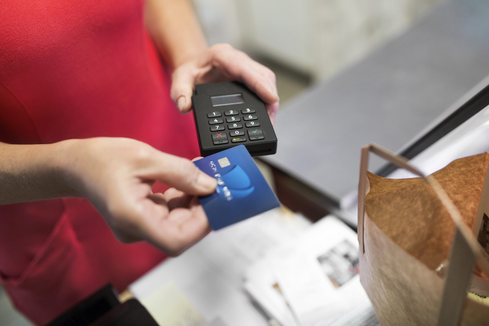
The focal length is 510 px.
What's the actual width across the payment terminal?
3.1 in
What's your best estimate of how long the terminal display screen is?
1.3 in
